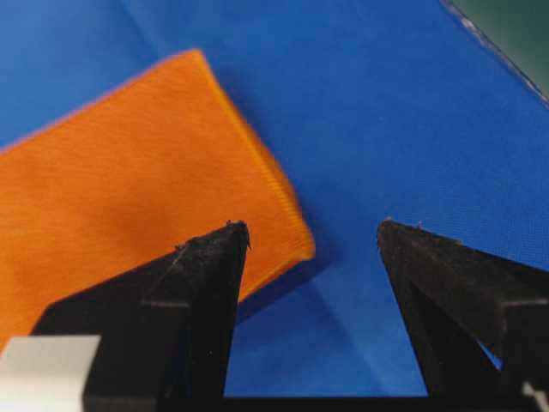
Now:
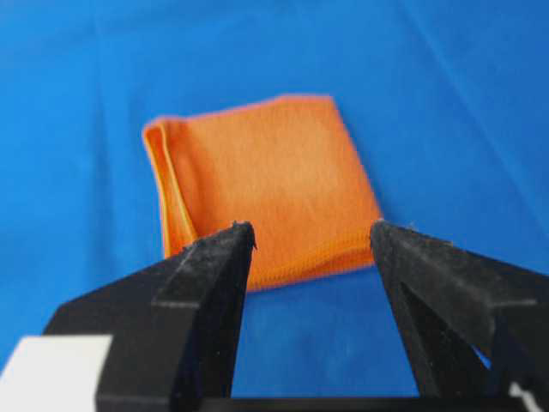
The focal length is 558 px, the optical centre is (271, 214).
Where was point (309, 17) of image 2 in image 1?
out of view
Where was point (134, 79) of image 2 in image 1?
out of view
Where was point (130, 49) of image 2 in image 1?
out of view
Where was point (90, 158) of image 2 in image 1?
out of view
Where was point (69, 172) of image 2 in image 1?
out of view
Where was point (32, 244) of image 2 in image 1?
out of view
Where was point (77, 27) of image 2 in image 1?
out of view
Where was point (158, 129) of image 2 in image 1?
out of view
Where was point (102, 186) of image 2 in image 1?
out of view
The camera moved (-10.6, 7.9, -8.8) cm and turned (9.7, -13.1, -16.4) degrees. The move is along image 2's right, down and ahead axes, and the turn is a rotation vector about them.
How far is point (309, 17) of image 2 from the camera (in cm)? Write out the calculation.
Same point in image 1: out of view, so can't triangulate
Depth: about 49.5 cm
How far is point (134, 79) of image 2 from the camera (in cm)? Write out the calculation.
Same point in image 1: out of view, so can't triangulate
Depth: about 46.6 cm
